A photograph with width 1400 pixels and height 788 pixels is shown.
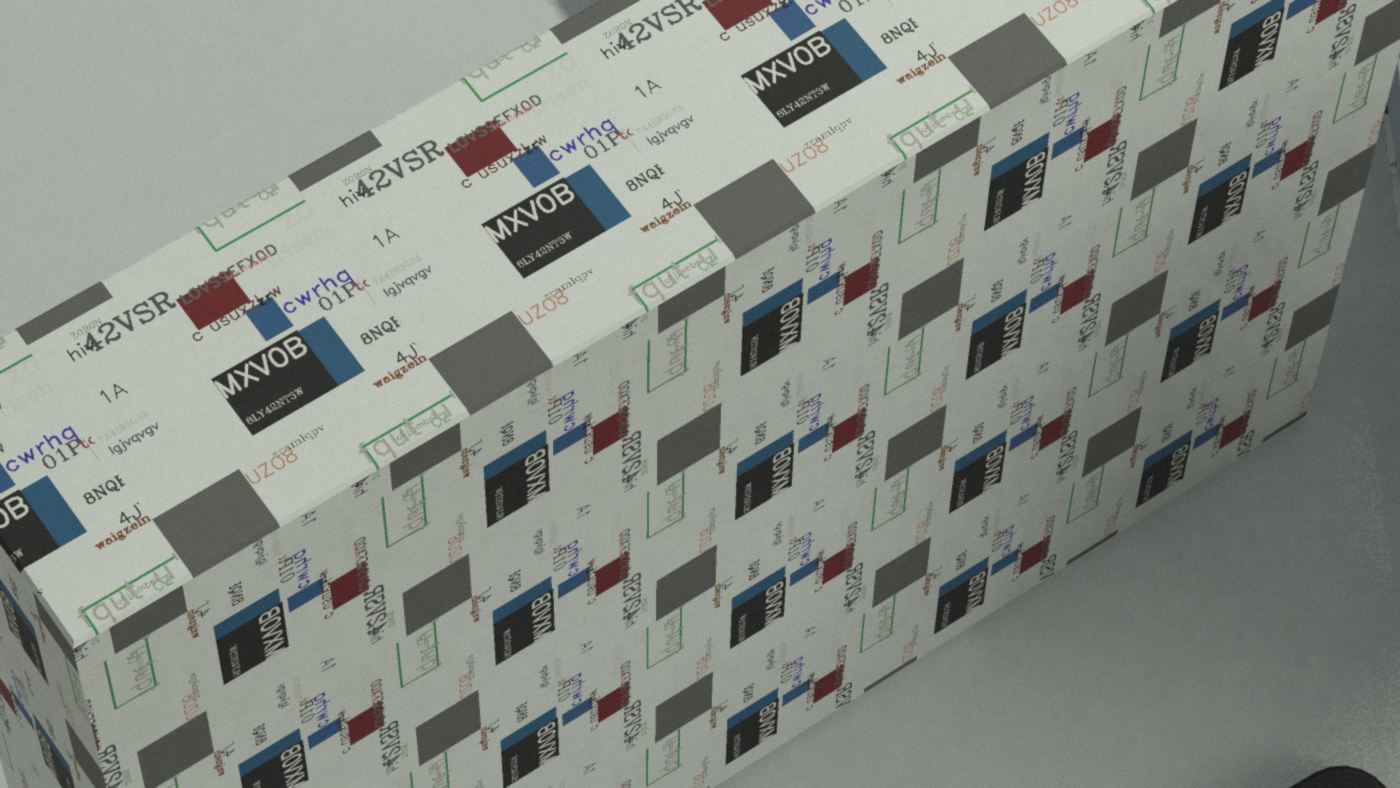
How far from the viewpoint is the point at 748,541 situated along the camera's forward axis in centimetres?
85.8

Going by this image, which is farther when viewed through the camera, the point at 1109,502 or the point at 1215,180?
the point at 1109,502

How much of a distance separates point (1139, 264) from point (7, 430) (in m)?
0.237

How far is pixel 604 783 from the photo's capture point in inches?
35.70

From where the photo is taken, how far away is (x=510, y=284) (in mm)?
760

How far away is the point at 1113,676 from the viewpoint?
0.960 metres

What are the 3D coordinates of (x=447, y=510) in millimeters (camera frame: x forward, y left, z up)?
(770, 43, -20)

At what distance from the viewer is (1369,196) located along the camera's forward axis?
1021 millimetres

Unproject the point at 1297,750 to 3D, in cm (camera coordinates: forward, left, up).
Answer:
(95.2, -12.5, -7.5)

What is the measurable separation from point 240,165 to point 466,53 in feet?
0.193

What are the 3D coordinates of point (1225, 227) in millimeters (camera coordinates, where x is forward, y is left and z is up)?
(883, -102, 32)

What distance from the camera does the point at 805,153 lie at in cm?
77.4

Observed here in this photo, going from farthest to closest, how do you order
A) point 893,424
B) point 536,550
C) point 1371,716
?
point 1371,716
point 893,424
point 536,550

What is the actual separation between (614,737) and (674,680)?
0.017m

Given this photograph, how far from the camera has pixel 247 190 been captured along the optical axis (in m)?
1.018

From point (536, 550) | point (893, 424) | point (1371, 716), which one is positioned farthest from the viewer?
point (1371, 716)

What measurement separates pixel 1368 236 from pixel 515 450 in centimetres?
30.9

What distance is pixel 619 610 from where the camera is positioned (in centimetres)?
84.6

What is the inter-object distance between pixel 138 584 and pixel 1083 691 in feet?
0.939

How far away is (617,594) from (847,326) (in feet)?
0.231

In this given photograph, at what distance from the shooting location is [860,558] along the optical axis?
0.898 m

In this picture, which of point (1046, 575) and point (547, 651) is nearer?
point (547, 651)
